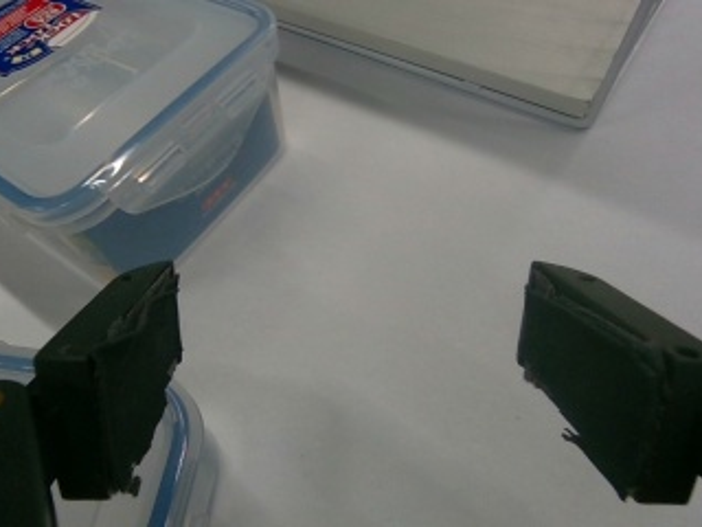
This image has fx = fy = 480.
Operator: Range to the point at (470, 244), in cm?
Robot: 20.6
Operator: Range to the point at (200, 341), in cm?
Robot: 18.7
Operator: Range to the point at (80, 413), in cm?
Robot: 6.3
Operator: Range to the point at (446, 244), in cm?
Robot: 20.7
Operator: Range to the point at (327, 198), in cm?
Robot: 22.3
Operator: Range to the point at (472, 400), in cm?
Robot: 17.2
